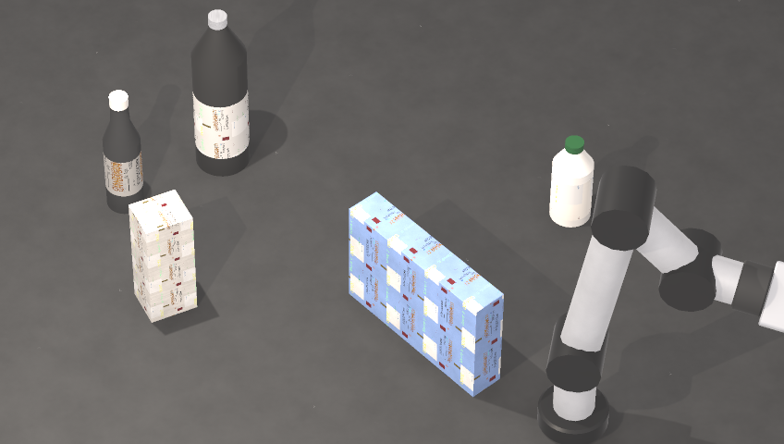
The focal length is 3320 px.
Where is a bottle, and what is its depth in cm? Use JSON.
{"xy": [122, 156], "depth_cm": 521.9}
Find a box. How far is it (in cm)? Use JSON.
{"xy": [425, 293], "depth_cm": 500.1}
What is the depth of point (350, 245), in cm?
511.0
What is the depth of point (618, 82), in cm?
553.4
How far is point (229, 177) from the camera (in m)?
5.371
